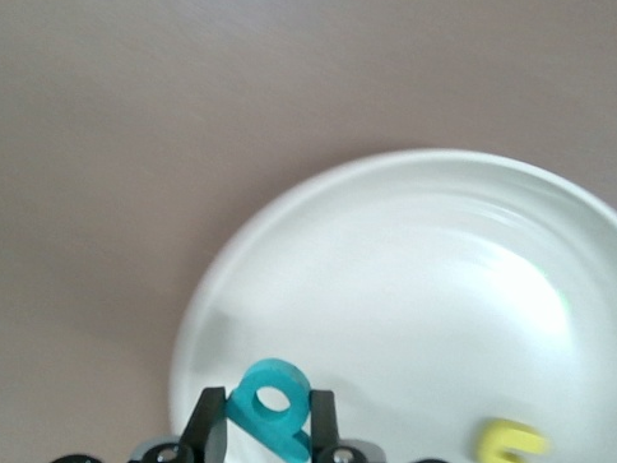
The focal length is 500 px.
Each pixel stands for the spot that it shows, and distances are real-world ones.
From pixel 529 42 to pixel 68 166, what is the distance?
19.5 cm

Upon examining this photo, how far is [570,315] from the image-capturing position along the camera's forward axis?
0.201 m

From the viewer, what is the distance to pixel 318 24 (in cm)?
19.8

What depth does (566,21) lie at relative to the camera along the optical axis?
196 millimetres

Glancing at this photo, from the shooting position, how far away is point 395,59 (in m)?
0.199

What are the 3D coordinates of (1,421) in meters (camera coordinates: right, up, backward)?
(-0.139, -0.086, -0.219)

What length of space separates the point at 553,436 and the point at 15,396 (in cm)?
23.6

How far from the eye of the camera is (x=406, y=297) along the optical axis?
0.204 m

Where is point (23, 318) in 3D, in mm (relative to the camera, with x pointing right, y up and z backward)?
(-126, -38, -214)

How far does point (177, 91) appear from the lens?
0.202 meters

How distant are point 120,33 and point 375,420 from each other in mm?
193

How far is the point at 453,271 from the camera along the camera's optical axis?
0.202 m

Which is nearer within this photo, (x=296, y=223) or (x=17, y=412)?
(x=296, y=223)

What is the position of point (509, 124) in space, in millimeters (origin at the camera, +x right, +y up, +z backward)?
(81, 43, -200)

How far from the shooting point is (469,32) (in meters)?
0.197

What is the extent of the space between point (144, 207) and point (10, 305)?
0.076m

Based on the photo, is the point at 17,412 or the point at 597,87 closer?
the point at 597,87

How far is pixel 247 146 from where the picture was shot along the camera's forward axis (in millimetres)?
204

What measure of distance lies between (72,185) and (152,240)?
41 millimetres

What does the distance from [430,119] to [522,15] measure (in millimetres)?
53
